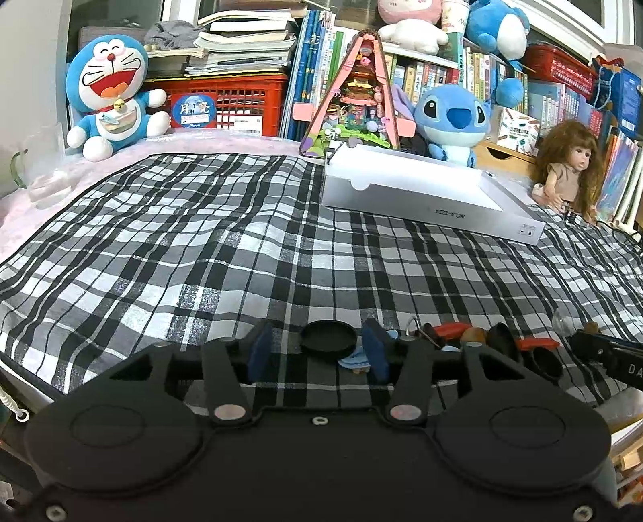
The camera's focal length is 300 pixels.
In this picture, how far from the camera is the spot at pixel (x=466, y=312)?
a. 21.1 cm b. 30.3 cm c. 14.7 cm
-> a. 21.1 cm
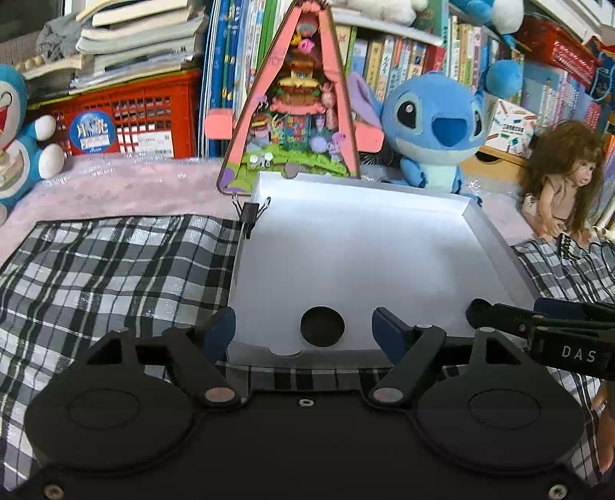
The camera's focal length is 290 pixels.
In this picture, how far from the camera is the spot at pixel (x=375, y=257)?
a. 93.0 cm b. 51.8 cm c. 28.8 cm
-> c. 28.8 cm
